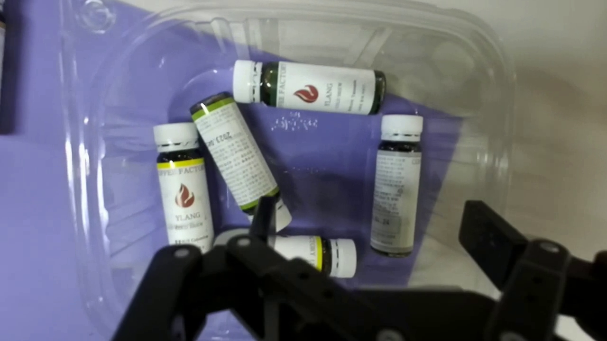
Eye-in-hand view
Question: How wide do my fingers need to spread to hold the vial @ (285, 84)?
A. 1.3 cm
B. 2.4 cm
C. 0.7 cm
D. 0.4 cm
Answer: B

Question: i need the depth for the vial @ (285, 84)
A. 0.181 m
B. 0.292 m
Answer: A

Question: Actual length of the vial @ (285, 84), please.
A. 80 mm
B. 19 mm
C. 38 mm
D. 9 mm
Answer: A

